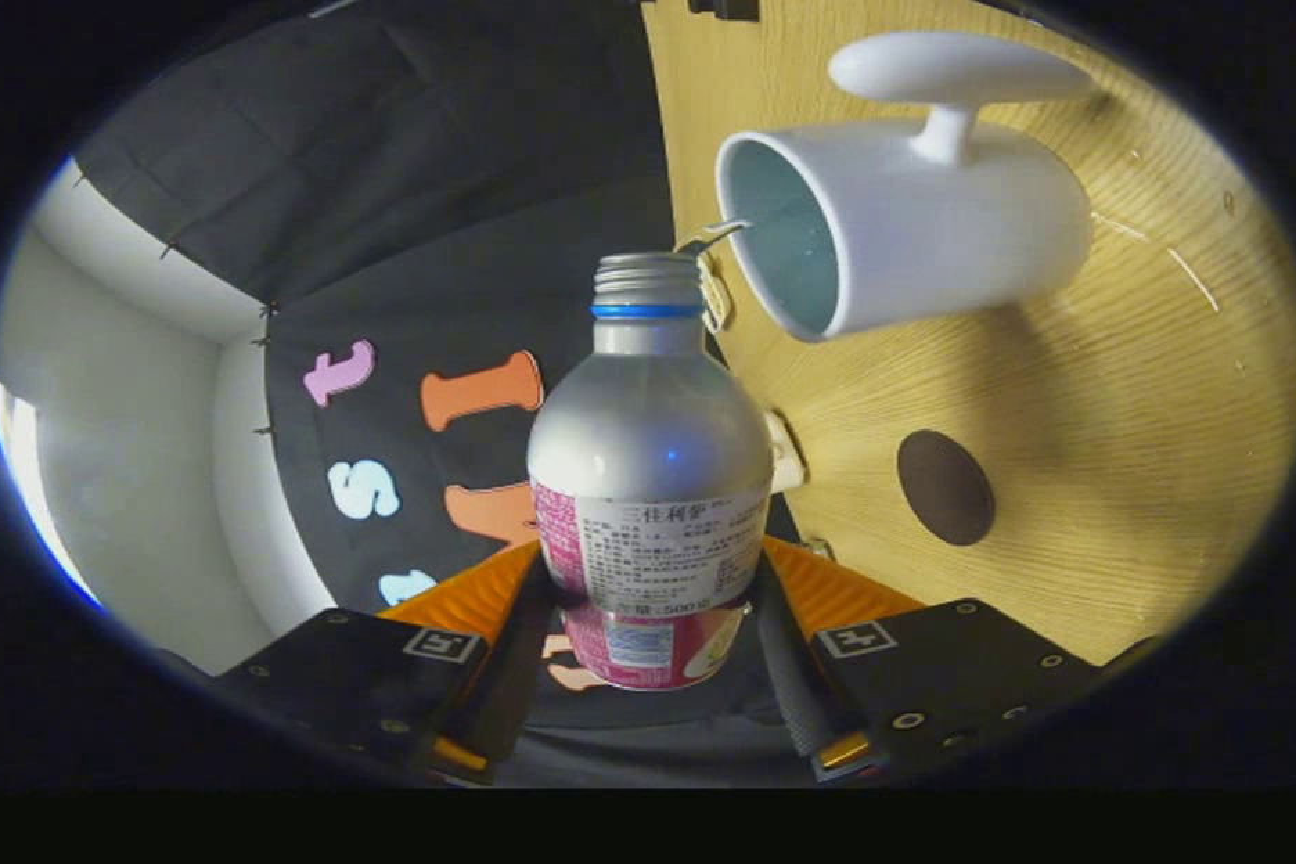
The span of the bottle from edge to edge is 2.3 in.
